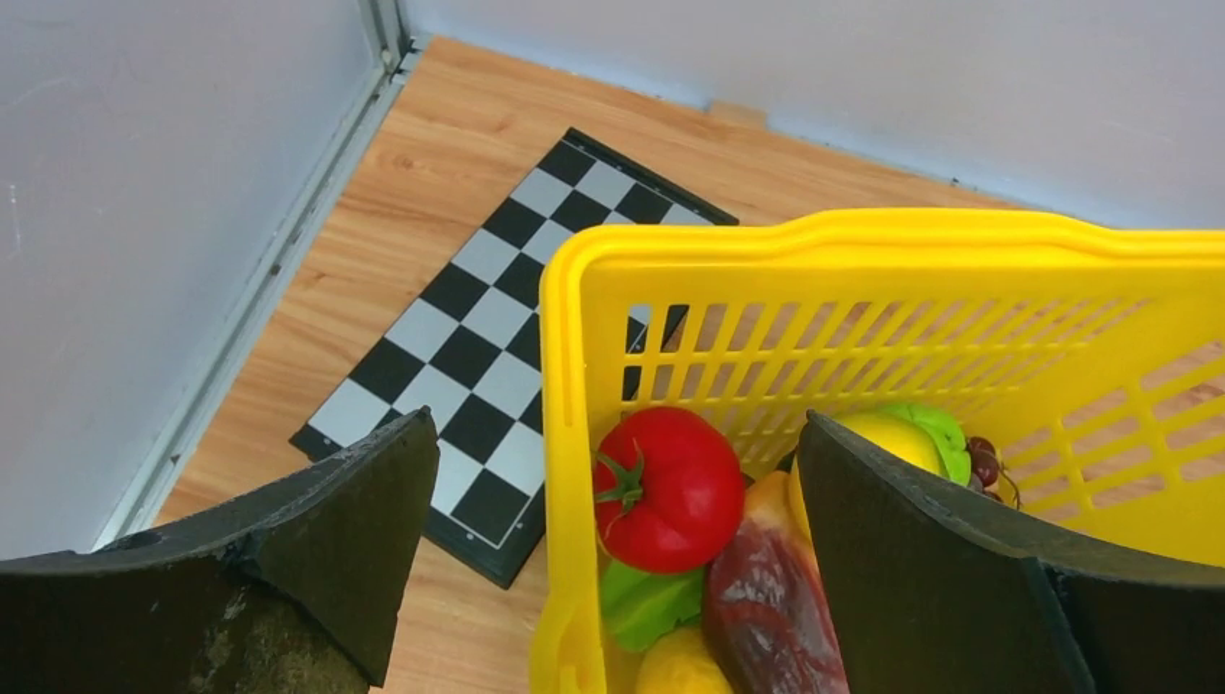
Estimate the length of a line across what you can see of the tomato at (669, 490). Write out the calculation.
Real size ≈ 8.0 cm
Edges: (669, 407), (669, 571)
Size in the image = 571 − 407 = 164 px
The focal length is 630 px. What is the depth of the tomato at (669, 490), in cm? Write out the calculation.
Depth = focal length × real size / size in the image = 630 × 8.0 / 164 = 30.7 cm
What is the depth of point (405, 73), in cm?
58.1
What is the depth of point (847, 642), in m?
0.12
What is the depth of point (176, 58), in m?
0.37
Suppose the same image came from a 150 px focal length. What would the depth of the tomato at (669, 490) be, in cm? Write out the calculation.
Depth = focal length × real size / size in the image = 150 × 8.0 / 164 = 7.3 cm
